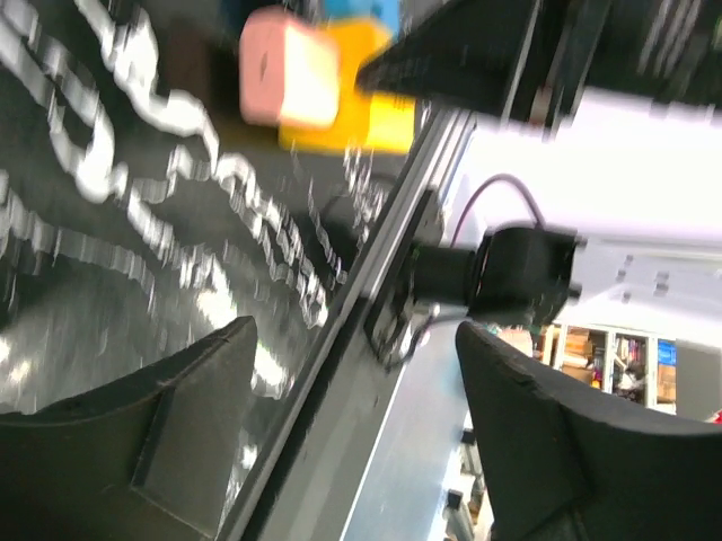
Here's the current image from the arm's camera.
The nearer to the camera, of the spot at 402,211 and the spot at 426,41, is the spot at 426,41.
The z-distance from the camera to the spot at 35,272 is 0.145 meters.
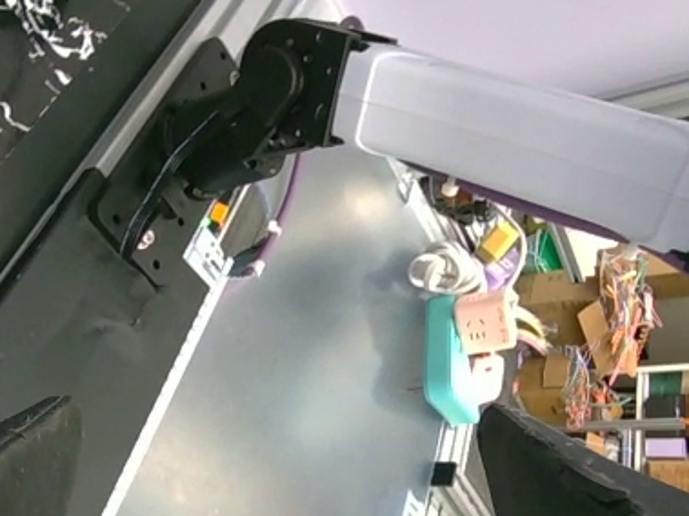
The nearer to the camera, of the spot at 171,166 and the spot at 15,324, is the spot at 15,324.
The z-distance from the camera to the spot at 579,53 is 0.720 meters.
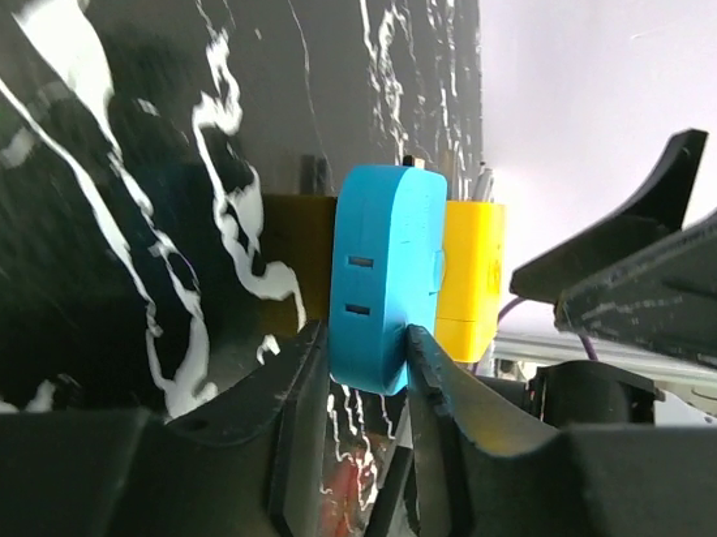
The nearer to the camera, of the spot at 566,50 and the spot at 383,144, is the spot at 383,144.
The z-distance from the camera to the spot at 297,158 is 0.168 meters.
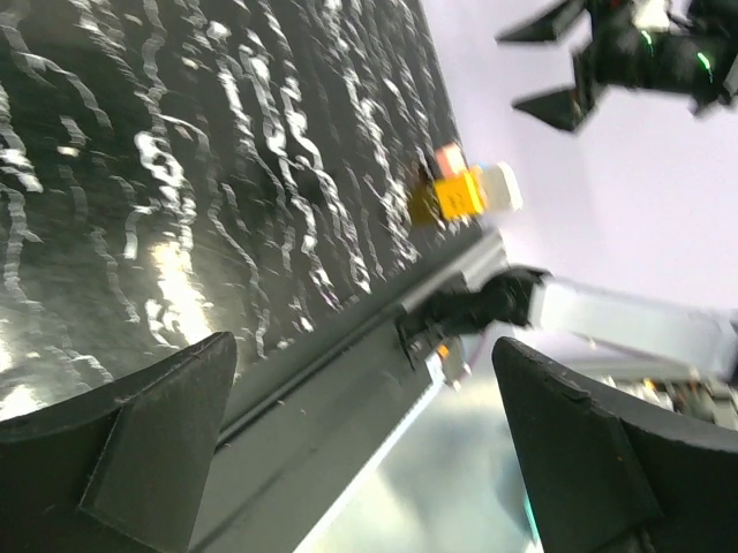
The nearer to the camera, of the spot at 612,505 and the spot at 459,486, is the spot at 612,505.
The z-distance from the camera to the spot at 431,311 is 0.606 meters.
